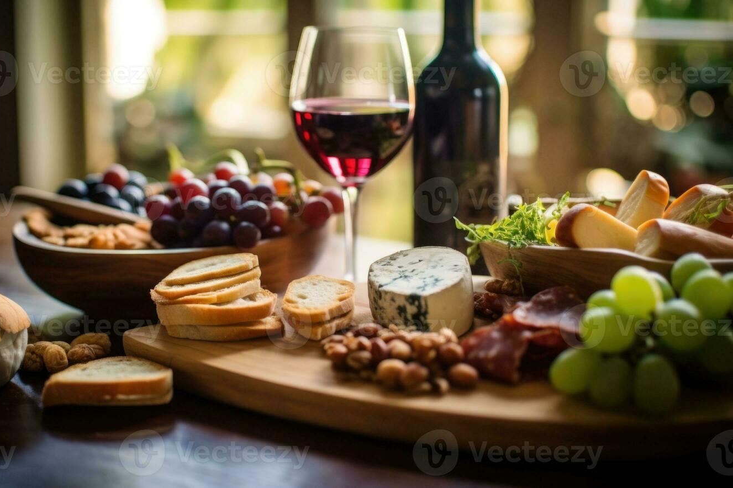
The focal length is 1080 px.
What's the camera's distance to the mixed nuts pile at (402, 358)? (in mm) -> 741 mm.
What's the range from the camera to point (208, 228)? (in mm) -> 945 mm.
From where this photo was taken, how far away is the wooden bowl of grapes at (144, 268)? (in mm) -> 908 mm.
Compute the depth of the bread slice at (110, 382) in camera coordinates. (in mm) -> 749 mm.
